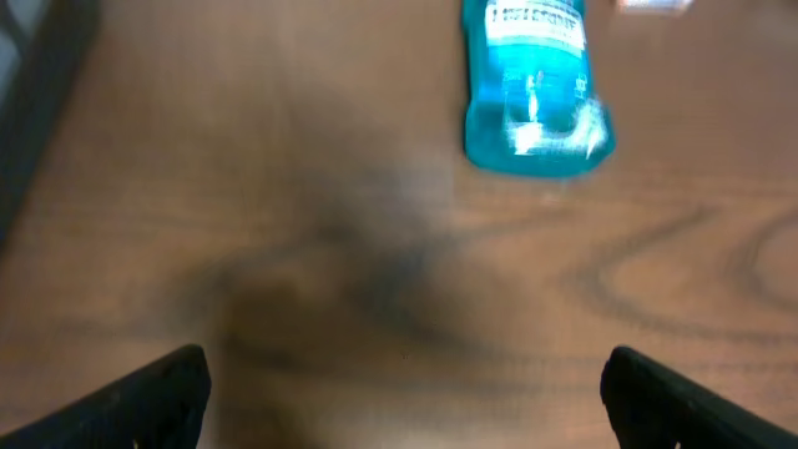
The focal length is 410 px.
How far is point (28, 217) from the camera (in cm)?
18.4
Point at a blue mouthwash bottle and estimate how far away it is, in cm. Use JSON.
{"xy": [536, 86], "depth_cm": 20.8}
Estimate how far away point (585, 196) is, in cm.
22.5
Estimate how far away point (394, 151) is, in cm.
22.0
